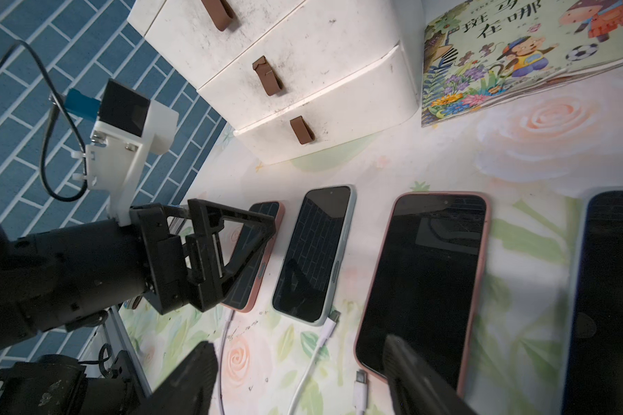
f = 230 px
How far forward, along the gripper's axis, is the pink-cased phone seen at (465, 193) from the tips of the jaws in millimetres? Roughly is fine. Tell me briefly. Around 120 mm forward.
My hand camera: how far up or down to the pink-cased phone seen at (465, 193) from my aim in millimetres? Roughly is fine. Answer in a sentence. Move 16 mm up.
Left/right offset of the pink-cased phone seen at (465, 193) with respect to the end effector in millimetres? Roughly is fine. Tell me briefly. 141 mm right.
